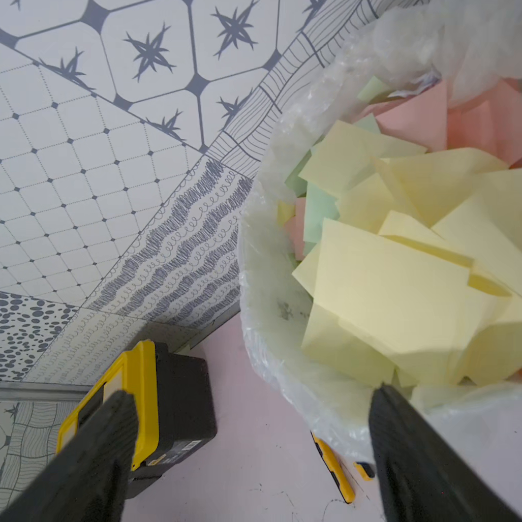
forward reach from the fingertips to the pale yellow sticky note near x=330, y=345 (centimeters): 8.3
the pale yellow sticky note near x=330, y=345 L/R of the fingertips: right
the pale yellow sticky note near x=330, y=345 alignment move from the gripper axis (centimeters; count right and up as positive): (4.6, -6.5)
